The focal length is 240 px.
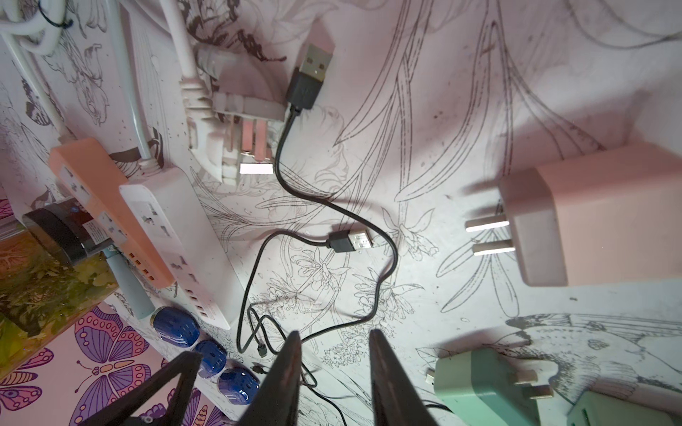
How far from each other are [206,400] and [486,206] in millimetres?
928

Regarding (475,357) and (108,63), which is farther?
(108,63)

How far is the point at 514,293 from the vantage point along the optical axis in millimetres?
133

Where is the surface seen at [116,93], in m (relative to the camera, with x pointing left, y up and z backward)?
(0.174, 0.085, -0.191)

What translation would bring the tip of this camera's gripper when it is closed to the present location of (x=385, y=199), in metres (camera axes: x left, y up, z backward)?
(-0.029, 0.056, -0.042)

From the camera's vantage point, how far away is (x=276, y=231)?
0.188 metres

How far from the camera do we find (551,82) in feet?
0.285

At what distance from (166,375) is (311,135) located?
0.192 metres

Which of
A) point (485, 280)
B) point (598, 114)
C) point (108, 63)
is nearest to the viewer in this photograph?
point (598, 114)

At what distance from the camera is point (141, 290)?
0.382 meters

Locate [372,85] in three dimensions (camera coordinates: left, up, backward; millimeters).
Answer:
(-18, 54, -111)

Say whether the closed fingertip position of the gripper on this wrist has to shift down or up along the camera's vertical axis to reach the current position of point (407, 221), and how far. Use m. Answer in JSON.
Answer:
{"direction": "up", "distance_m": 0.044}

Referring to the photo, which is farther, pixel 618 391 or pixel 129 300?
pixel 129 300

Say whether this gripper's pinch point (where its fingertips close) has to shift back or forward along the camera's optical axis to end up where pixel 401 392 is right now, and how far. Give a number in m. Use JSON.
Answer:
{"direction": "back", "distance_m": 0.030}

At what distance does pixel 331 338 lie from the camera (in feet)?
0.768

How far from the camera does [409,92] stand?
4.21 inches

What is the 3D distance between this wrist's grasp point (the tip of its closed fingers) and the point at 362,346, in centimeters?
14.3

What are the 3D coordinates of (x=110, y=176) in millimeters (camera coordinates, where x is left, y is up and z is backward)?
(223, 29, -238)

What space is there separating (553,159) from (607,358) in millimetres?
113

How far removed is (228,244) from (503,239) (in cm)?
21.5

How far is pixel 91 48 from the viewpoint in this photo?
17.7 cm

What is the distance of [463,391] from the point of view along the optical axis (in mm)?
150

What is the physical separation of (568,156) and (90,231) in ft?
1.389

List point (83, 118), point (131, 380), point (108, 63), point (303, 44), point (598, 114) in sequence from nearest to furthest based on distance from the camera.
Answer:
point (598, 114) → point (303, 44) → point (108, 63) → point (83, 118) → point (131, 380)

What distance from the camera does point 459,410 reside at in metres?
0.161

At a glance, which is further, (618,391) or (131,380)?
(131,380)

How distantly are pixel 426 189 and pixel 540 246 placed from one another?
5.1 cm
